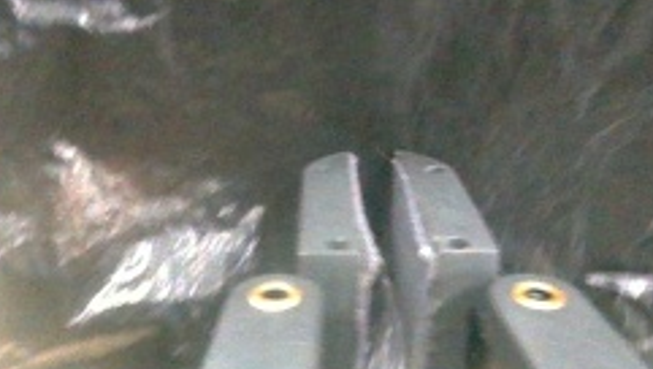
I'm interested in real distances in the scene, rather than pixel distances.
- I'd like to know the distance between point (296, 166) and point (342, 63).
- about 0.022 meters
- How far does point (407, 142) lie from the point of view of this shot?
- about 0.116 meters
- Does the gap between the lens and point (592, 199) exceed 0.05 meters?
- yes
- Compare point (632, 248) with point (250, 109): which one is closer to the camera?
- point (250, 109)
- Point (632, 248) to point (250, 109), how far?
- about 0.094 meters
- How far is point (407, 142) located from point (592, 199)?
- about 0.046 meters
